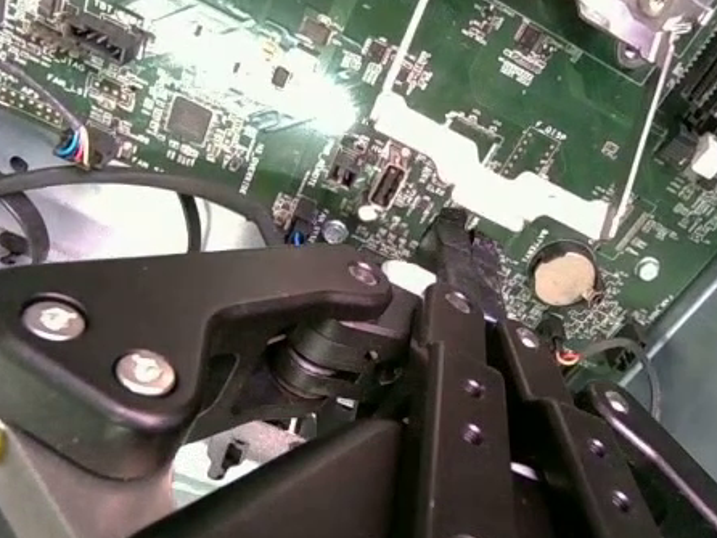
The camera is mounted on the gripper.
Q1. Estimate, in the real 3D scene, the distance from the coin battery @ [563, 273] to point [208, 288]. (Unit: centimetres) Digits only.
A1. 13.7

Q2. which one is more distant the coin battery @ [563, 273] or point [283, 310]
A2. coin battery @ [563, 273]

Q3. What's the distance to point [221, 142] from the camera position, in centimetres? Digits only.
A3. 19.3

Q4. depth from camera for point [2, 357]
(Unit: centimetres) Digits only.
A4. 6.7

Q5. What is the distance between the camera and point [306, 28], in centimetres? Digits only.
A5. 17.4

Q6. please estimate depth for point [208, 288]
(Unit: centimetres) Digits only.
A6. 9.1

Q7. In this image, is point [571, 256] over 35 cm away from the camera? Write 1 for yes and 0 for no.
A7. 0

